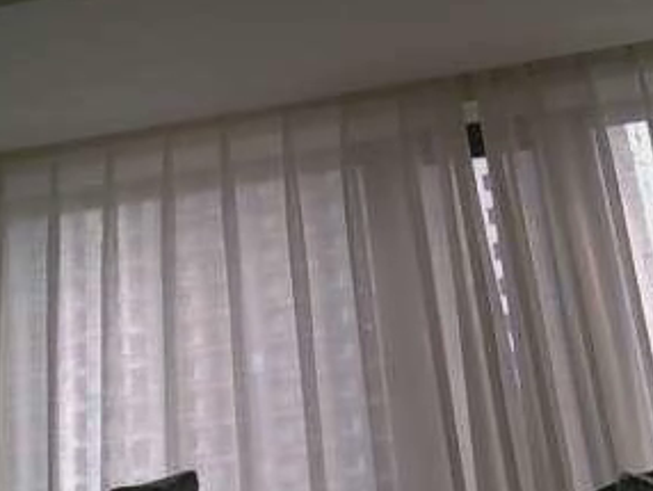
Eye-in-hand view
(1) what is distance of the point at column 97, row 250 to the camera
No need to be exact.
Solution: 2.8 metres
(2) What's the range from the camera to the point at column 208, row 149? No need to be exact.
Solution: 2.8 metres
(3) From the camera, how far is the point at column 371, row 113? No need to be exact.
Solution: 2.8 metres
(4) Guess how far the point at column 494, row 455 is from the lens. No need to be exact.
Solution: 2.4 metres
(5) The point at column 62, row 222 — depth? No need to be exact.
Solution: 2.8 metres
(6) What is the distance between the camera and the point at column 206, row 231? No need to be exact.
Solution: 2.7 metres
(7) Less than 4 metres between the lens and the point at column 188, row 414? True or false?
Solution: true
